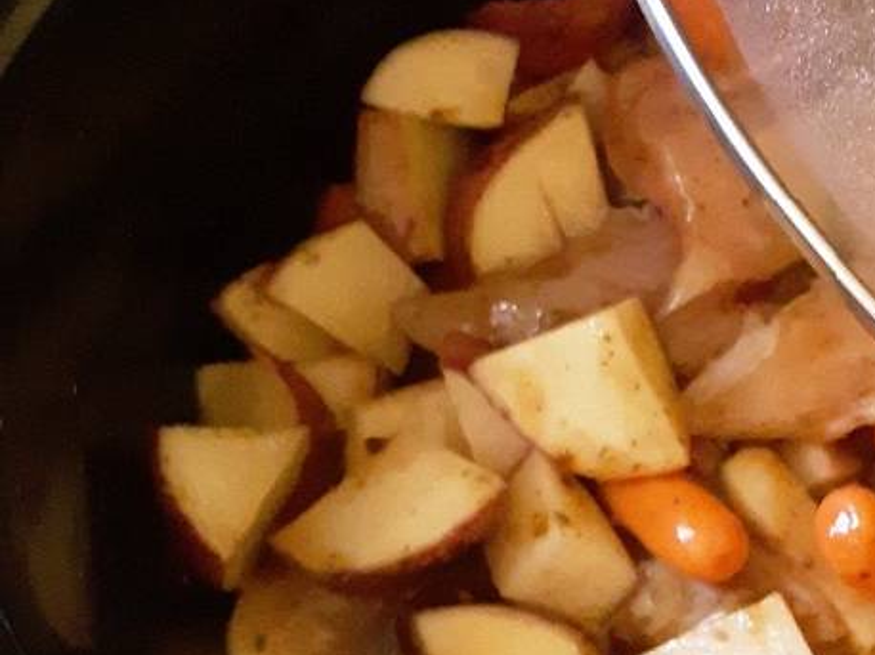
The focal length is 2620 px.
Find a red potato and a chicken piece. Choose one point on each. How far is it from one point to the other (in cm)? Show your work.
Red potato: pixel (394, 516), depth ≈ 51.4 cm
Chicken piece: pixel (814, 384), depth ≈ 52.3 cm
Difference in the image plane ≈ 8.7 cm
Depth difference = 52.3 − 51.4 = 0.9 cm
Distance = √(difference in the image plane² + depth difference²) = √(8.7² + 0.9²) = 8.7 cm
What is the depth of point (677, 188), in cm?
53.7
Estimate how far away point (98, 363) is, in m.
0.507
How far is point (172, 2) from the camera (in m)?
0.515
